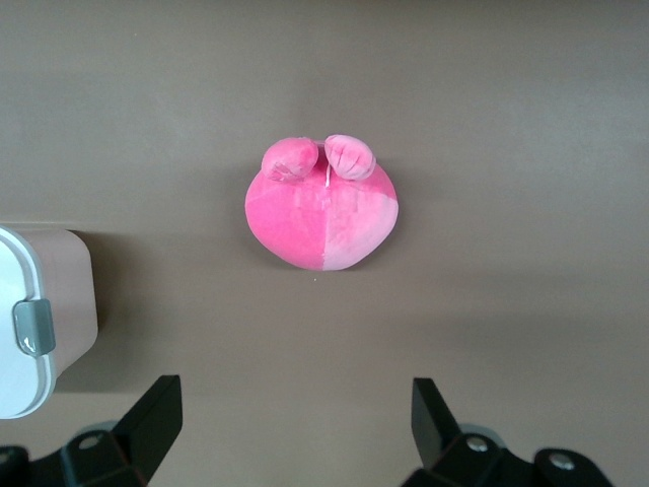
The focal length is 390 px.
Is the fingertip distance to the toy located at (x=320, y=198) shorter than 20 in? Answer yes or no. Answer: yes
